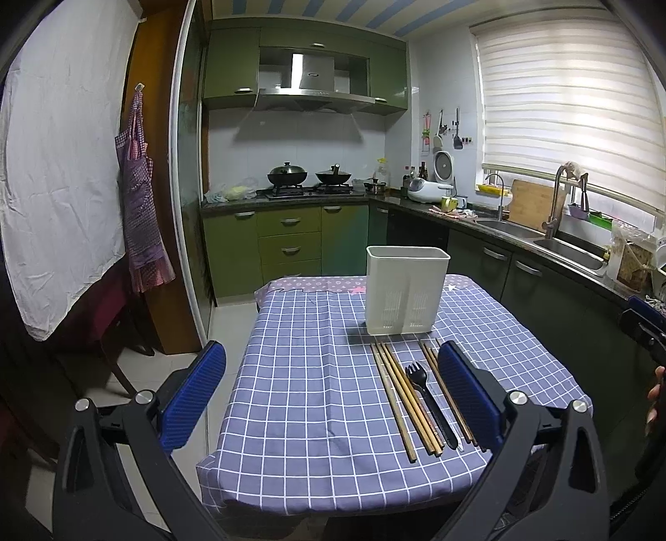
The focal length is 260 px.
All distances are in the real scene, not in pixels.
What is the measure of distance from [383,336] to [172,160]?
3.723 ft

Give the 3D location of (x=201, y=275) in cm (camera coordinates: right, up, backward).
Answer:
(-86.7, -1.9, -156.7)

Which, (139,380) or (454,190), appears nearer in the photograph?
(139,380)

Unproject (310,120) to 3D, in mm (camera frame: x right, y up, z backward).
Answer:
(-186, 1404, -2062)

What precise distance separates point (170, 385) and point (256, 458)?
240mm

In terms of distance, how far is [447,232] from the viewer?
1.221 meters

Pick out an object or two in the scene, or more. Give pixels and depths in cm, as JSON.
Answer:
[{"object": "black plastic fork", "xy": [429, 406], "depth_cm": 30.6}]

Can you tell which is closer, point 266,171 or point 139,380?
point 139,380

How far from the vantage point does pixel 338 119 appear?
7.015ft

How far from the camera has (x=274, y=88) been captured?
150.6 centimetres

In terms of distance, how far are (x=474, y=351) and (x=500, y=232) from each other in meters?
0.813

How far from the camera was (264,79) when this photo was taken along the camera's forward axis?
176.5 centimetres

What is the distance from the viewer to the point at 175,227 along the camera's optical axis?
1053 millimetres

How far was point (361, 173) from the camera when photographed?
2414mm

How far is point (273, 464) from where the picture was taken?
9.01 inches

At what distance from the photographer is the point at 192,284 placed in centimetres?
129.4

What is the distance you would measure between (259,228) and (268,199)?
0.724ft

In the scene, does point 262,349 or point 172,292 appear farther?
point 172,292
